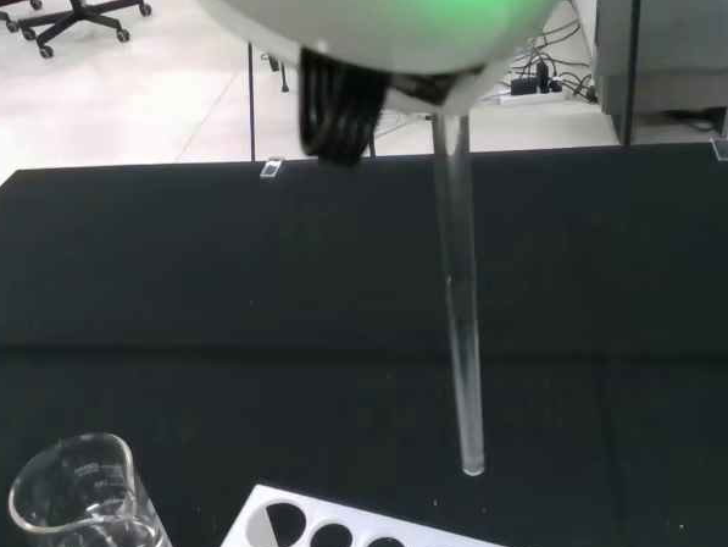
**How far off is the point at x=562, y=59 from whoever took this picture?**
114.6 inches

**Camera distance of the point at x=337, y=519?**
19.1 inches

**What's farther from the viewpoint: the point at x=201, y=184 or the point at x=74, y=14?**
The point at x=74, y=14

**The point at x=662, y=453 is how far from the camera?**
19.8 inches

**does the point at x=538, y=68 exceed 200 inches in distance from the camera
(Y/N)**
N

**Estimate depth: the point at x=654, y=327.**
23.6 inches

